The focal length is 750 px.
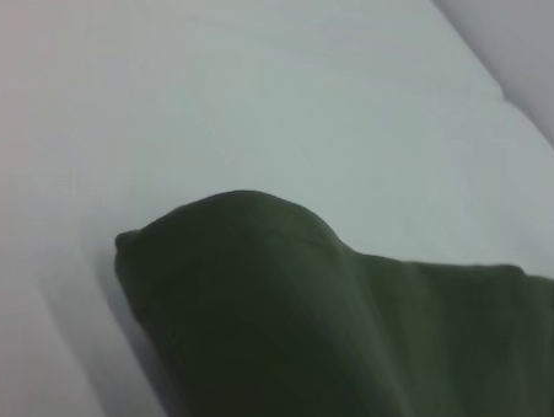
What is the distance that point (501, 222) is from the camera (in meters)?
0.556

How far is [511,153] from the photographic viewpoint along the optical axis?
682 mm

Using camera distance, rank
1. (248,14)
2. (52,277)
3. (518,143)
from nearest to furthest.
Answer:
(52,277) < (248,14) < (518,143)

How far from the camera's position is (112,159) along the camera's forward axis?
0.310 metres

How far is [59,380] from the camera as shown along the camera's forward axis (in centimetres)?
22.4

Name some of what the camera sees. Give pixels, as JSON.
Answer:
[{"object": "shirt", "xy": [361, 386]}]

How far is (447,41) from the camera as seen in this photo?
2.613 ft

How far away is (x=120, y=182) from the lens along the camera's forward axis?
304 mm

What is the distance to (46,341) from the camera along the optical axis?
0.230 meters

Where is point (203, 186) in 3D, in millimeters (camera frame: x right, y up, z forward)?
(-34, 10, 340)

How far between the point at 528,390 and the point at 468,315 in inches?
1.90

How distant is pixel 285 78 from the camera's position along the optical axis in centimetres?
47.5

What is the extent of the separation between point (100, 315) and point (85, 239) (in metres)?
0.033

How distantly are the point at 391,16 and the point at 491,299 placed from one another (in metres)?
0.375

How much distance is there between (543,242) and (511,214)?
34mm

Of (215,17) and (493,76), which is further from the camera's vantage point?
(493,76)

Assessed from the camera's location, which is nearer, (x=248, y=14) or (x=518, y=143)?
(x=248, y=14)

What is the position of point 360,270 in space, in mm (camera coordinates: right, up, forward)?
(41, -30, 370)
